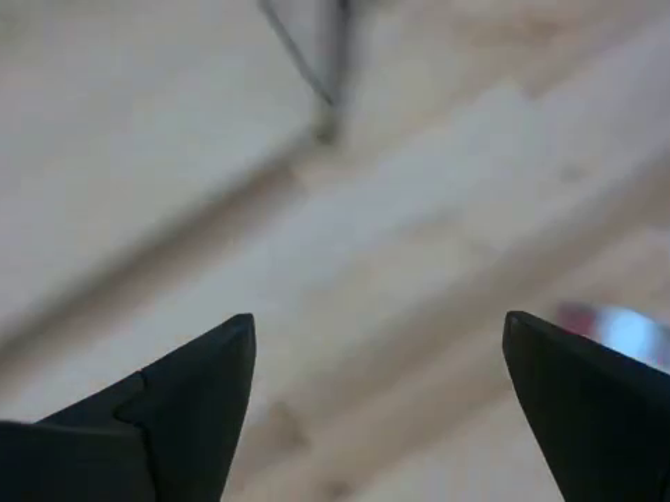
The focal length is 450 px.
Does the gap between the lens and point (623, 283) exceed 70 cm? True or false? Answer: false
How far from the camera would you say point (663, 311) is in centimeters? Answer: 28.9
Not the pixel distance, the real one: how far is point (443, 368) from point (129, 55) in centimeters? Answer: 25.7
Looking at this photo, what's the depth of point (561, 405) in centimeters? Answer: 8.3
Please estimate how far point (42, 370) lies from point (623, 283). In centimeters, please. Answer: 37.7
